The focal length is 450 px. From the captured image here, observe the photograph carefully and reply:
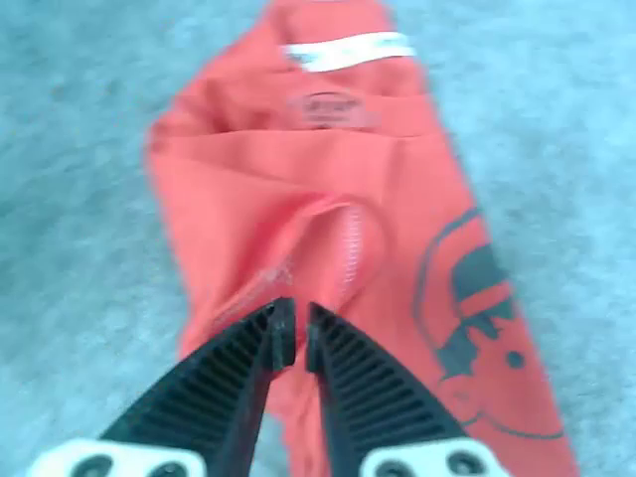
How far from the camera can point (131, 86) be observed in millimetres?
181

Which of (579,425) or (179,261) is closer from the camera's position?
(179,261)

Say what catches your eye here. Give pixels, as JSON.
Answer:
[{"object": "red shirt", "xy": [328, 199]}]

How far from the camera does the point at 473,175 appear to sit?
20.8 centimetres

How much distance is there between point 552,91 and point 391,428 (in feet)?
0.60

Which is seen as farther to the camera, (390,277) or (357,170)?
(390,277)

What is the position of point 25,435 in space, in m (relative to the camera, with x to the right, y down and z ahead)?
(-0.140, 0.091, 0.206)

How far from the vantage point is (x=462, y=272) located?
0.21 metres

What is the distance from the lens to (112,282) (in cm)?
19.6

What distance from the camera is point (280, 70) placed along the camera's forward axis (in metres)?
0.17

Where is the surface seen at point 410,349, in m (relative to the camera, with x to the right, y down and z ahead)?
(0.040, 0.054, 0.218)

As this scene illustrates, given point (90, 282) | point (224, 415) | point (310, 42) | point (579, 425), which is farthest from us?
point (579, 425)

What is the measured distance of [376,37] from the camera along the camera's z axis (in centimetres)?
17.5

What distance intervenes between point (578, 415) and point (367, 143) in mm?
189

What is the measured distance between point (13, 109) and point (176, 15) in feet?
0.24

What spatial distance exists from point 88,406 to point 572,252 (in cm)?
24.2

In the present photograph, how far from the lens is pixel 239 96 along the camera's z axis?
171mm

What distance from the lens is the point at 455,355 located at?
22.3cm
